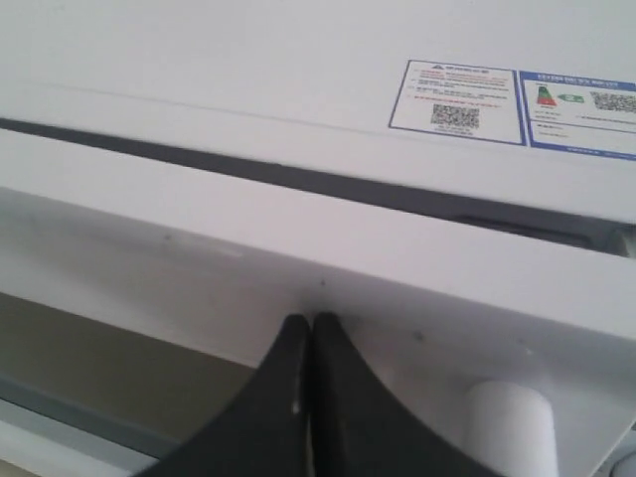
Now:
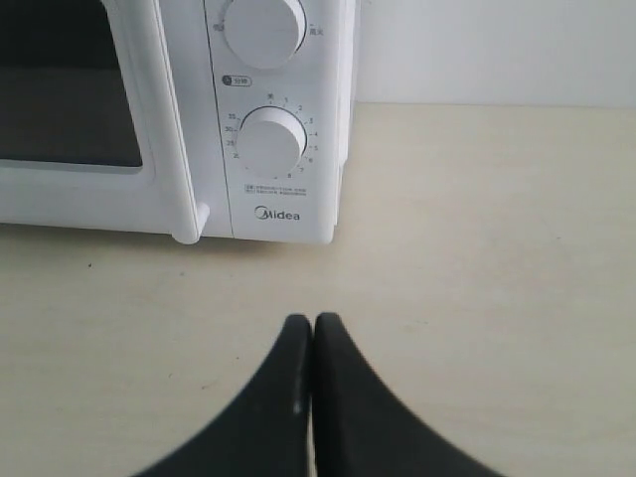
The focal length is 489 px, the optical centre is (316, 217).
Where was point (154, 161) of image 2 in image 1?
out of view
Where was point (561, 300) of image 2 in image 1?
out of view
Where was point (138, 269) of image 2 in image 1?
out of view
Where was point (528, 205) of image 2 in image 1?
out of view
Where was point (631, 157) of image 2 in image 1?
out of view
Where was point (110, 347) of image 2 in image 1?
out of view
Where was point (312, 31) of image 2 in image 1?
out of view
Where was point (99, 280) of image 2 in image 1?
out of view
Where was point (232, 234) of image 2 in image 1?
out of view
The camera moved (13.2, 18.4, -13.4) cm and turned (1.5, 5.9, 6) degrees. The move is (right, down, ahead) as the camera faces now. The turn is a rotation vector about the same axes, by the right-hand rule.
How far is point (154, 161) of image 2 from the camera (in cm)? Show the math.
Match in image 1: out of view, so can't triangulate
Depth by eye ≈ 32.5 cm
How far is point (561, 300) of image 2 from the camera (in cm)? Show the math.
Match in image 1: out of view, so can't triangulate
Depth by eye ≈ 36.1 cm
